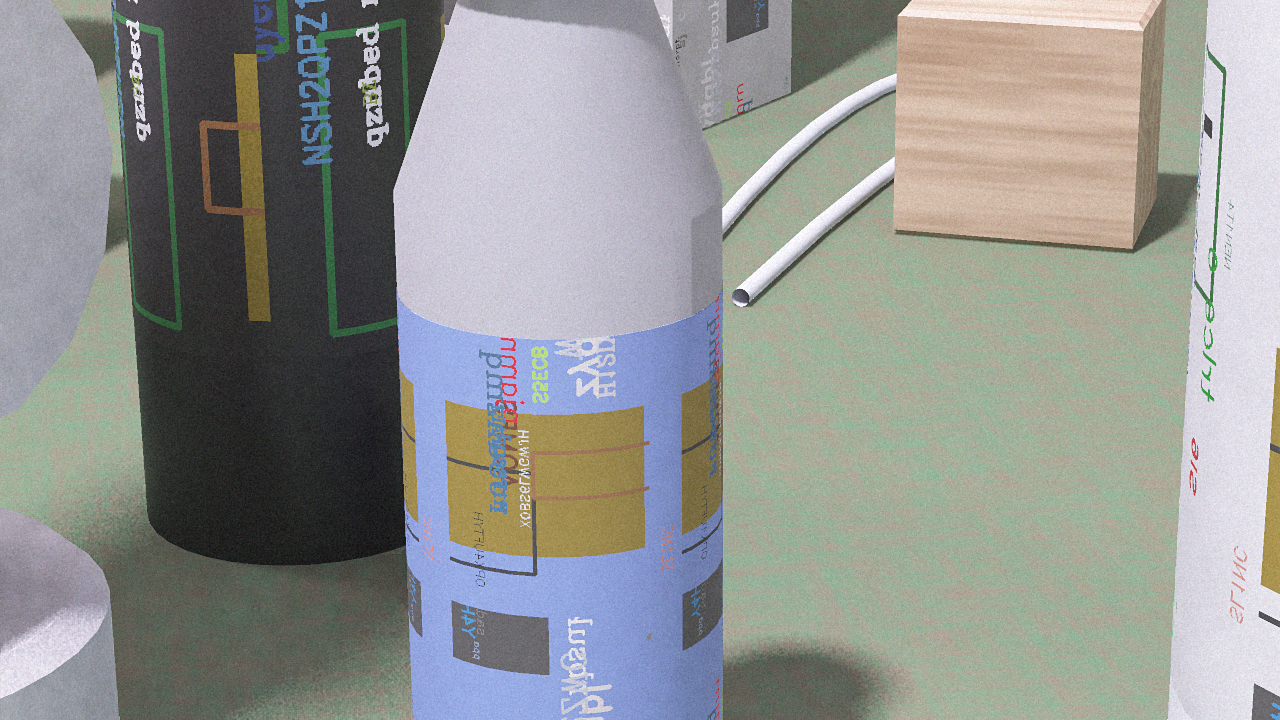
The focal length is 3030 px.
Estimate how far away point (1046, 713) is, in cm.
50.0
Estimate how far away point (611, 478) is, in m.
0.423
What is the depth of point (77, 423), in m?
0.627
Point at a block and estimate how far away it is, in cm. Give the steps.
Pixel: (1028, 120)
Edge pixels: (895, 120), (1159, 126)
Apparent span = √((1159 − 895)² + (126 − 120)²) = 264 px
True span ≈ 6.6 cm
Distance = focal length × true span / apparent span = 3030 × 6.6 / 264 = 75.8 cm
